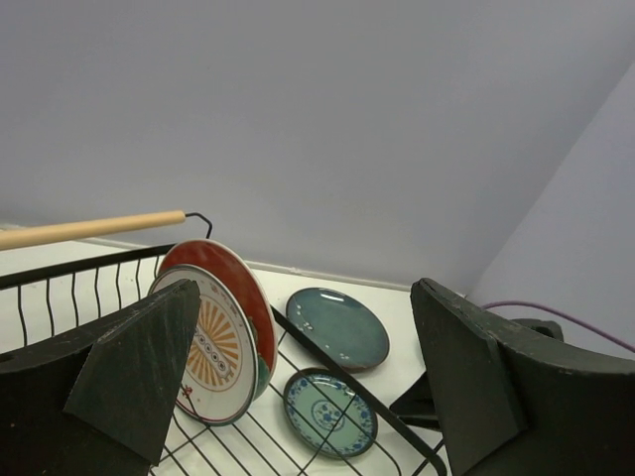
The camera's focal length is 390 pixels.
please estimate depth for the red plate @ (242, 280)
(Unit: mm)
429 mm.
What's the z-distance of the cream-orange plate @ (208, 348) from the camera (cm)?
47.0 cm.
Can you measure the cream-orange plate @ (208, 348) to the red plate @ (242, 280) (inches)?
4.2 in.
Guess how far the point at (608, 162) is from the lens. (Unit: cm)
84.3 cm.
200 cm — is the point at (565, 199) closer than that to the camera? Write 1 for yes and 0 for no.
1
